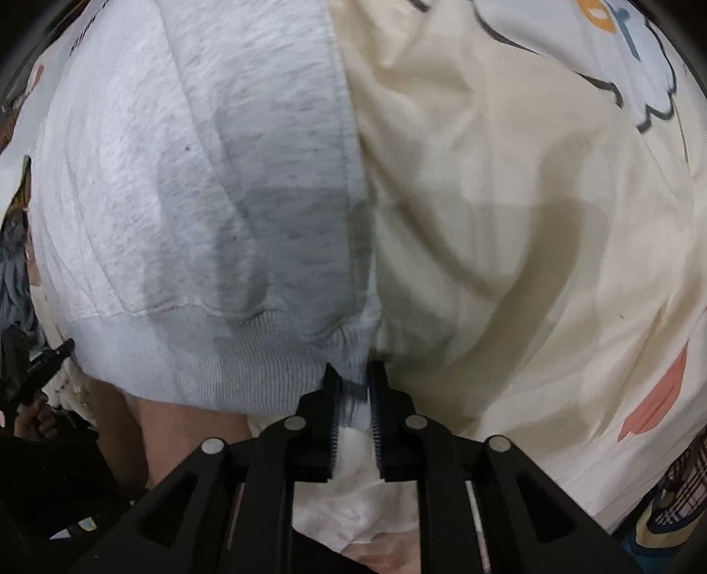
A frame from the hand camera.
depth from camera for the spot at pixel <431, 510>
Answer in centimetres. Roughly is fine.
Approximately 5 centimetres.
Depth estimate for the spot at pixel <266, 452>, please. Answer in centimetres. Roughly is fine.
Approximately 7 centimetres.
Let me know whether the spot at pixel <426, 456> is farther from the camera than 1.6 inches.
Yes.
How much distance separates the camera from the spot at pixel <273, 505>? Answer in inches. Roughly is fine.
Approximately 2 inches.
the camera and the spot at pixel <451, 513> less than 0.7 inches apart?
No.
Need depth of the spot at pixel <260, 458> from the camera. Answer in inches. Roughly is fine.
Approximately 3 inches.
